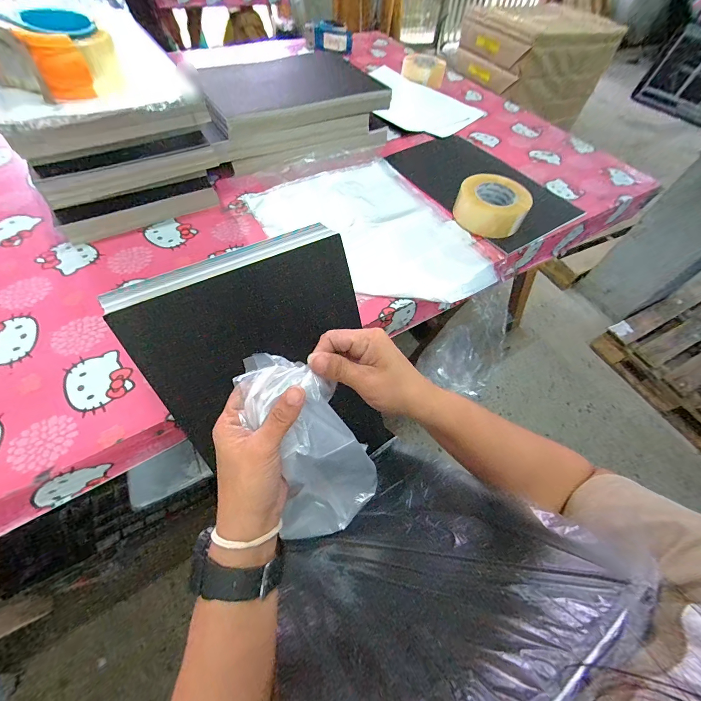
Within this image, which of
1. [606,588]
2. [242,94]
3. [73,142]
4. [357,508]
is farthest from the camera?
[242,94]

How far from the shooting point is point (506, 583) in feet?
0.80

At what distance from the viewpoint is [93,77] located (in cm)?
40.0

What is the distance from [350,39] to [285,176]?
797mm

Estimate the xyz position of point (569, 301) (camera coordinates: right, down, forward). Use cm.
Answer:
(111.8, -25.0, 160.0)

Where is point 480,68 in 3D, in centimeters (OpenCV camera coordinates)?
(74.3, -160.9, 179.4)

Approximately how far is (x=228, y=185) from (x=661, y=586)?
2.570 feet

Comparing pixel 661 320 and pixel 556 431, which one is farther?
pixel 661 320

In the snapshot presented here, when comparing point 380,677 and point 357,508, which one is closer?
point 380,677

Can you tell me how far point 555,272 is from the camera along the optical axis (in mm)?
1661

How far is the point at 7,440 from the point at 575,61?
2.50 meters

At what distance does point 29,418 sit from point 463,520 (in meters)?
0.51

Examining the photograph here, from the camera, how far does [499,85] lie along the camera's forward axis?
69.41 inches

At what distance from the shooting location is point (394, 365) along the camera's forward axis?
0.26 meters

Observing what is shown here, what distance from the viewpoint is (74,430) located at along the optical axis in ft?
1.21

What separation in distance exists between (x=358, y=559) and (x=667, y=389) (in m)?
1.64

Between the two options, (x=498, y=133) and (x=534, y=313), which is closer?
(x=498, y=133)

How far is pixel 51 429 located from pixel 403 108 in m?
1.14

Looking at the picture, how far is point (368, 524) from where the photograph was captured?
373mm

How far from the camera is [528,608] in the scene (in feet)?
0.73

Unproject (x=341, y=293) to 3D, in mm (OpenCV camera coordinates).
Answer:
(-11, -73, 404)

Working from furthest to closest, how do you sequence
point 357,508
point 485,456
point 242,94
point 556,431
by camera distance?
point 556,431 > point 242,94 > point 357,508 > point 485,456

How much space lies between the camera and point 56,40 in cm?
35.3
